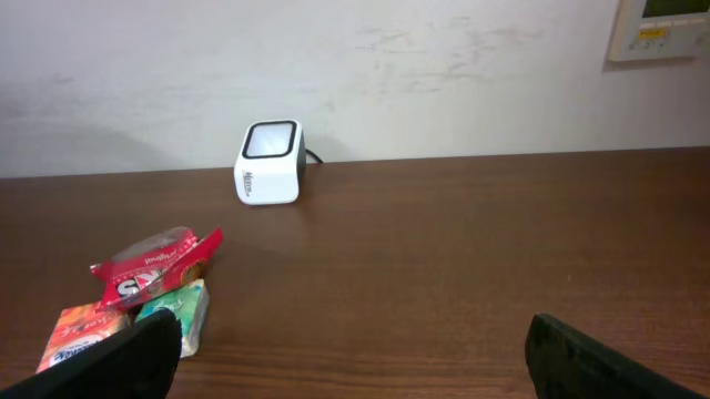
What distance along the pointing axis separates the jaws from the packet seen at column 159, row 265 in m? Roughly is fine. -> About 0.21 m.
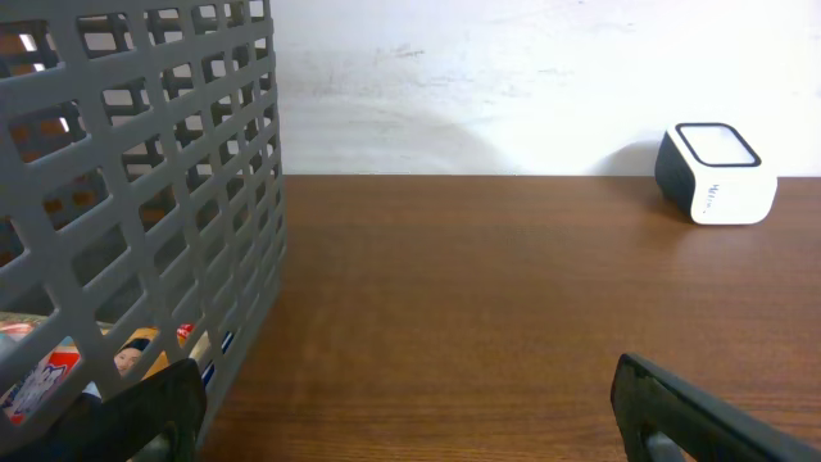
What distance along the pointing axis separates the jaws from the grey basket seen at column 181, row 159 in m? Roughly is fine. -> About 0.11 m.
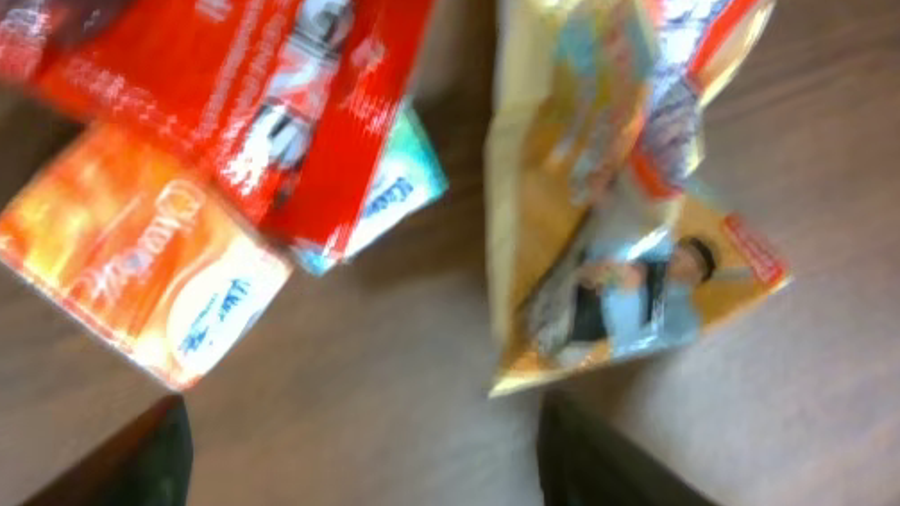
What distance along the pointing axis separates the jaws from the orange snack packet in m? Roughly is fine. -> About 0.08 m.
